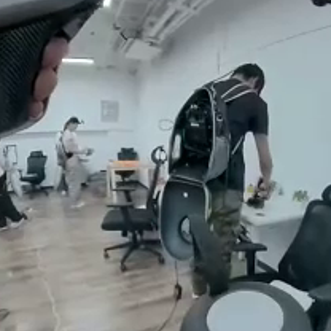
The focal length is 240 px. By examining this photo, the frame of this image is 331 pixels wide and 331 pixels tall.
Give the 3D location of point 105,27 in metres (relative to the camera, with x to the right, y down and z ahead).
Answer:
(-1.300, -2.736, 4.913)

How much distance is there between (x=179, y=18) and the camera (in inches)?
117.74

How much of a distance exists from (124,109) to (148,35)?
2985 mm

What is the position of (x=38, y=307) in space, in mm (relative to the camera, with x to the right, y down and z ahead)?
(-1119, 1073, 1790)

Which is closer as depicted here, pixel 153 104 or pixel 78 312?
pixel 78 312

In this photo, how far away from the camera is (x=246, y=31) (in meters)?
2.433

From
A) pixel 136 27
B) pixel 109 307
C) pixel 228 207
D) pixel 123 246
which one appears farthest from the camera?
pixel 136 27

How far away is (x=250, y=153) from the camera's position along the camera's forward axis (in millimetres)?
2297

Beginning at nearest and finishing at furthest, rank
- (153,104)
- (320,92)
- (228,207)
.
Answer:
(228,207) → (320,92) → (153,104)

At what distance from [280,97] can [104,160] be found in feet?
17.708

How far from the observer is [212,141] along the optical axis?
1.209 meters

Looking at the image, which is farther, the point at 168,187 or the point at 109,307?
the point at 109,307

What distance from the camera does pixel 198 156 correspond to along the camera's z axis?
1.305m

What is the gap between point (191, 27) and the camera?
150.32 inches

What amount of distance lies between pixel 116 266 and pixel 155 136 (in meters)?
3.369

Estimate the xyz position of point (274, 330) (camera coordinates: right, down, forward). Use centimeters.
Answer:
(3.5, 5.7, 6.4)

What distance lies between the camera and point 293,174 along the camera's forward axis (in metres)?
1.734

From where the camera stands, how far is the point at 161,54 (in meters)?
5.233

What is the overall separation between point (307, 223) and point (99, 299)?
1777 millimetres

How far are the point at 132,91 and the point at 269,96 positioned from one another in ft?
16.712

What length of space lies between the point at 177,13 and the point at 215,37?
56.2cm

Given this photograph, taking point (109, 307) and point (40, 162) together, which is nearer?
point (109, 307)

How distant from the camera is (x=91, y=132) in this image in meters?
6.470
